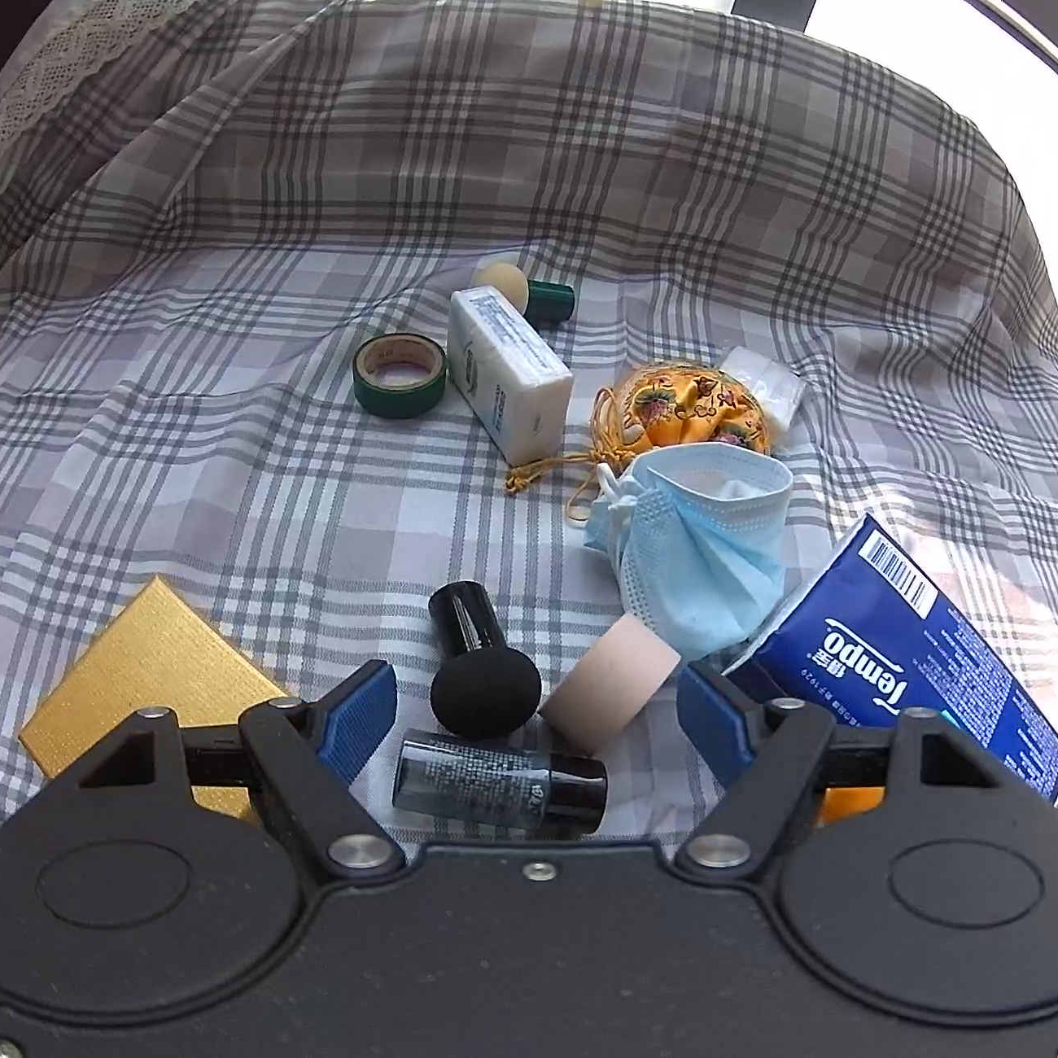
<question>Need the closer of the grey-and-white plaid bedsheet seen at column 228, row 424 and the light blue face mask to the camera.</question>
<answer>the light blue face mask</answer>
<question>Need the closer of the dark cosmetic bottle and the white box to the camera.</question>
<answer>the dark cosmetic bottle</answer>
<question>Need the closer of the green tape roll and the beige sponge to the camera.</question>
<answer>the beige sponge</answer>
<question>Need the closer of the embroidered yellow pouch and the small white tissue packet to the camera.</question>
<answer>the embroidered yellow pouch</answer>
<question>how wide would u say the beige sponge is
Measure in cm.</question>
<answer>around 2.6 centimeters</answer>
